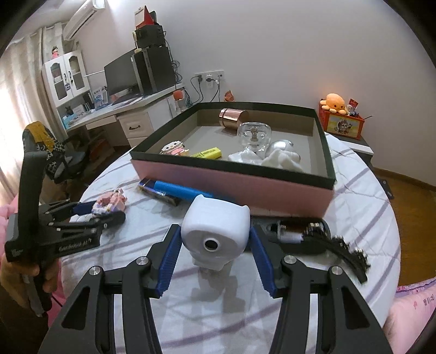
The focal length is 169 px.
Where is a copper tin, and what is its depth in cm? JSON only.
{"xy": [233, 117], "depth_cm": 31.1}
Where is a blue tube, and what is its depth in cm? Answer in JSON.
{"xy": [180, 190], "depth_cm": 18.8}
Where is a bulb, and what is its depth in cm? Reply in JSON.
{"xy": [297, 235], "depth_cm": 14.1}
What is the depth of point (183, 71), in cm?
113.4
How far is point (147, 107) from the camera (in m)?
0.92
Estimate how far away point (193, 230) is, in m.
0.10
